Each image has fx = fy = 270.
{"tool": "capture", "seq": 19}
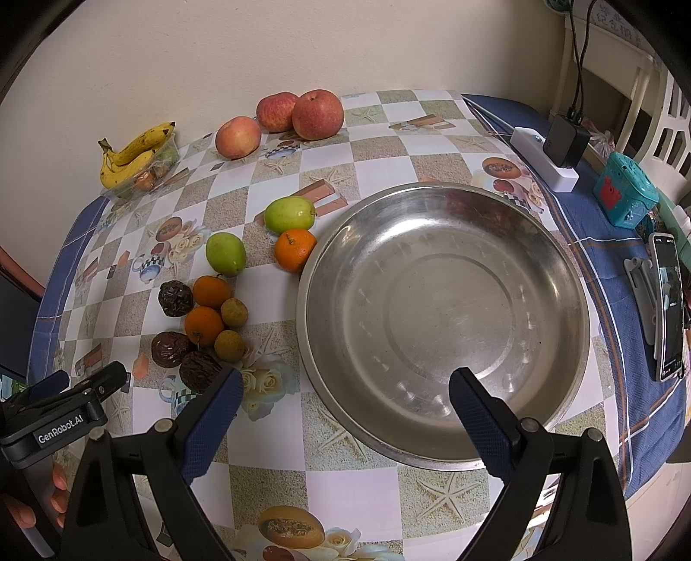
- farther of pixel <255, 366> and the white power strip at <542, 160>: the white power strip at <542, 160>
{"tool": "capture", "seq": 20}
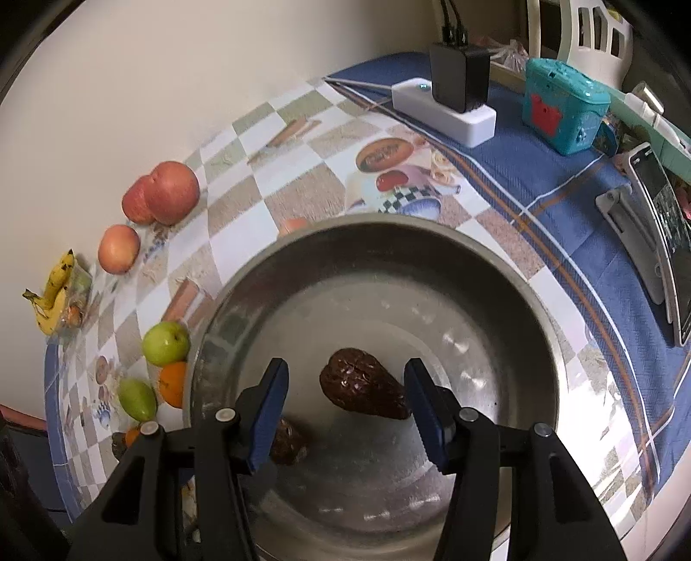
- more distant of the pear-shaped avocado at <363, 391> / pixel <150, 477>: the pear-shaped avocado at <363, 391>
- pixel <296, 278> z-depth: 186 millimeters
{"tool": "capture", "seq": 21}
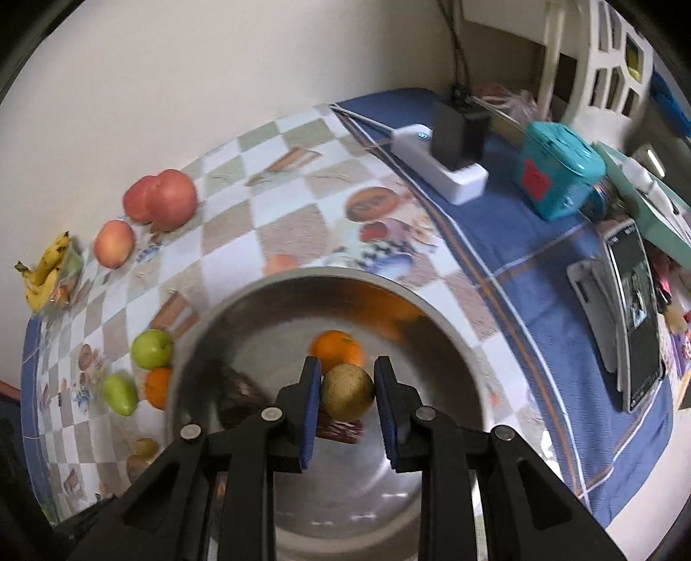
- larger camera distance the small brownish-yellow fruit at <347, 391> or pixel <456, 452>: the small brownish-yellow fruit at <347, 391>
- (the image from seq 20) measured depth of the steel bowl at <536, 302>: 114 millimeters
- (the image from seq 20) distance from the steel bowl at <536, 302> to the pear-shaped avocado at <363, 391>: 105 millimeters
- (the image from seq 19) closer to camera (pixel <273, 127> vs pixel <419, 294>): pixel <419, 294>
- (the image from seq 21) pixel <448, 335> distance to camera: 159 millimeters
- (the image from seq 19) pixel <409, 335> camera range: 204 millimeters
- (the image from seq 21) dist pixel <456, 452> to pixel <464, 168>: 254 millimeters
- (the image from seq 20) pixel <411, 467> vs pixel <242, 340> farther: pixel <242, 340>
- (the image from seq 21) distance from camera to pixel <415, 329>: 178 millimeters
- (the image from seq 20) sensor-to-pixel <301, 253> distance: 178 millimeters
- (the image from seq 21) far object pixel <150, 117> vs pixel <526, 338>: pixel <150, 117>
